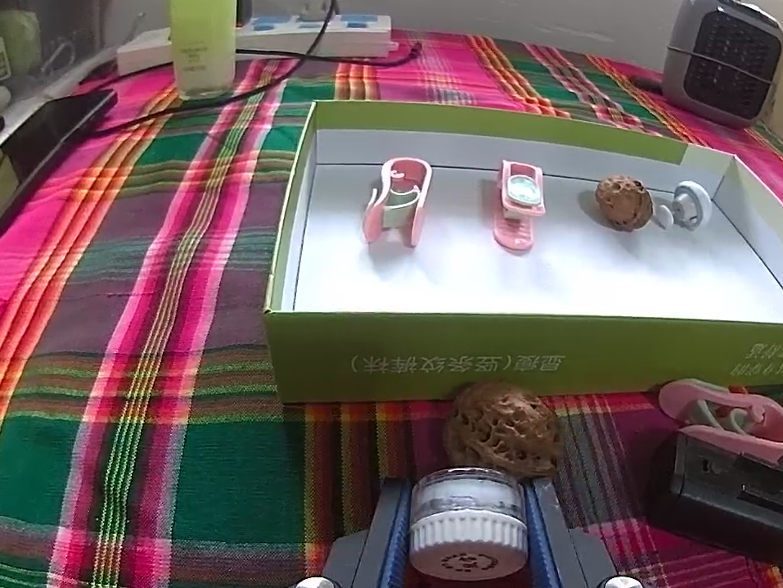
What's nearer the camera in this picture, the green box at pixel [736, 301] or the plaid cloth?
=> The plaid cloth is nearer the lens.
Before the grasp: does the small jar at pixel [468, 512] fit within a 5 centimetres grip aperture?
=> yes
